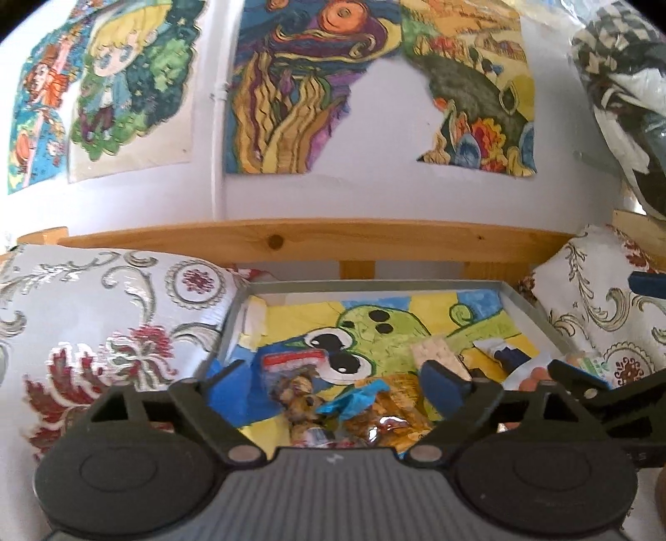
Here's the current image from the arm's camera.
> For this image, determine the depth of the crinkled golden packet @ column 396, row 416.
About 213 millimetres
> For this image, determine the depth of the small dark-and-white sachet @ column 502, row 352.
About 289 millimetres
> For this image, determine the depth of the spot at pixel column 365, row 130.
About 414 millimetres
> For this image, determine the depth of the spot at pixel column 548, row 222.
About 483 millimetres
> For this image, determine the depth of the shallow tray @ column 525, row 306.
About 344 millimetres
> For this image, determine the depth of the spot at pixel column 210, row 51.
About 343 millimetres
